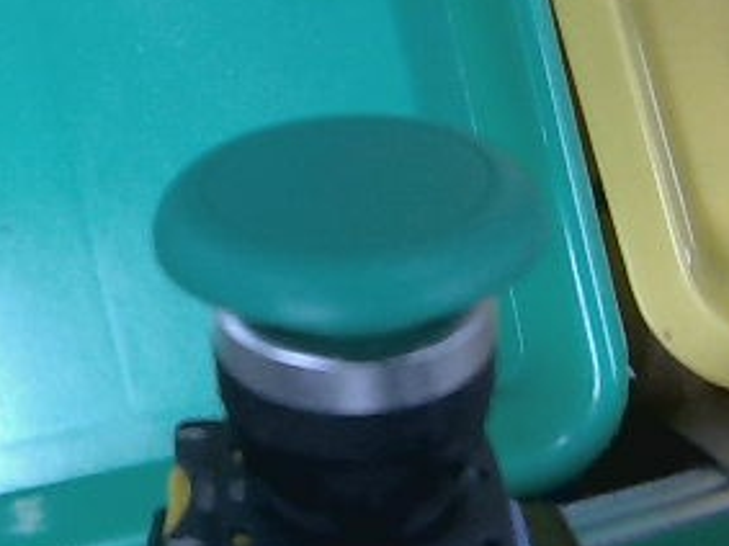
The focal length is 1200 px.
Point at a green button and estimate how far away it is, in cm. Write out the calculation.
Location: (341, 225)
Edge pixels: (155, 227), (539, 227)
Size in the image = 539 − 155 = 384 px
Real size ≈ 4.0 cm
Depth = focal length × real size / size in the image = 1200 × 4.0 / 384 = 12.5 cm
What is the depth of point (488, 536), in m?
0.125
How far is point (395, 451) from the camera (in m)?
0.117
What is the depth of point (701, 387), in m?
0.316
